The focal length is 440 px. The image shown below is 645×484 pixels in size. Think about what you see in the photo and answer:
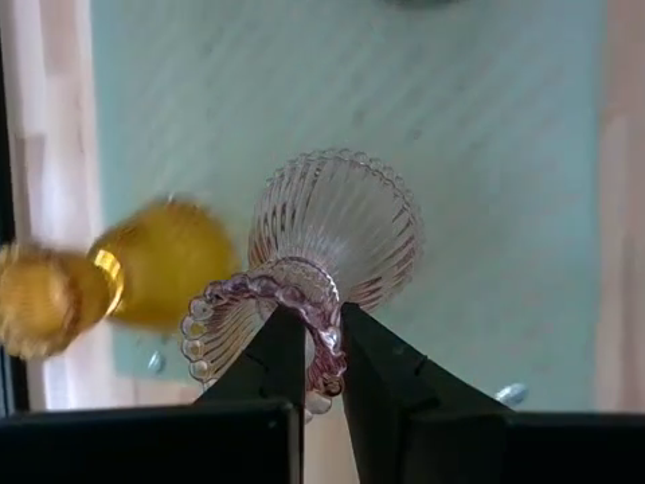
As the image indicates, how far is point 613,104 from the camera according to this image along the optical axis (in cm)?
33.7

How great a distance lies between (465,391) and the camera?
66 mm

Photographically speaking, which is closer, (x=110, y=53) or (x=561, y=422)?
(x=561, y=422)

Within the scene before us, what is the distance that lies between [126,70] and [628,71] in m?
0.394

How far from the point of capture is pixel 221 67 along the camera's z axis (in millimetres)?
344

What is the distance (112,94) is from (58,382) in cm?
31.0

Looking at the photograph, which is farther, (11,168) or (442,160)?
(11,168)

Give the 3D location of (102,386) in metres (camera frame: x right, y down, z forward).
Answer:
(-0.231, 0.152, 0.436)

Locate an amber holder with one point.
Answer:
(112, 274)

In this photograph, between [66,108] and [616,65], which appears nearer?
[616,65]

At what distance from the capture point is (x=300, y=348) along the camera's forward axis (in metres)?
0.080

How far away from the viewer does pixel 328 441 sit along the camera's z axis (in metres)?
0.387

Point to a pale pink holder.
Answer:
(341, 222)

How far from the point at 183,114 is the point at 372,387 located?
1.101 feet

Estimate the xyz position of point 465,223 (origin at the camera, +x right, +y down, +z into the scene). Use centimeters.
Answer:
(10.6, -1.4, 33.5)

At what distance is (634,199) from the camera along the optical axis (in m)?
0.336

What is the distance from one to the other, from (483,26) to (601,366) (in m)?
0.268

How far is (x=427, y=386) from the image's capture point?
0.067 meters

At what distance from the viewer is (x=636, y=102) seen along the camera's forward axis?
334mm
